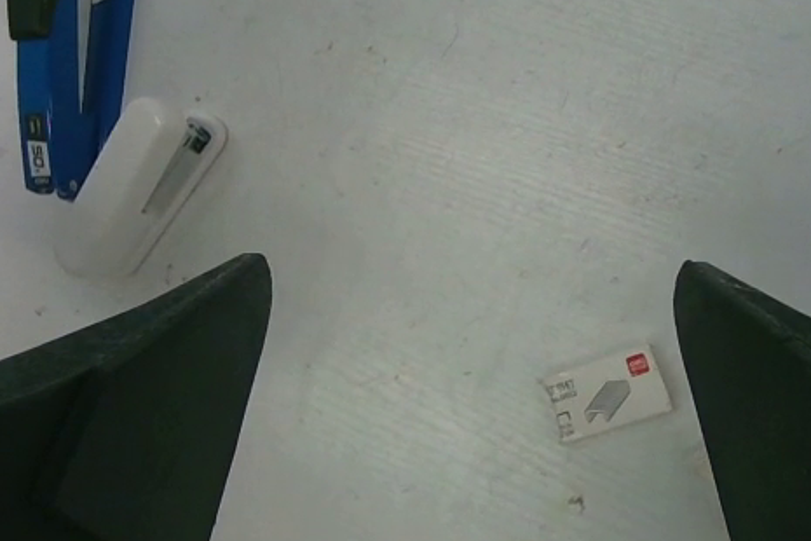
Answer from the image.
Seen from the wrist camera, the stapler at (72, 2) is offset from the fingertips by 22 centimetres to the left.
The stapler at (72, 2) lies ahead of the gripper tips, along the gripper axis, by 23 centimetres.
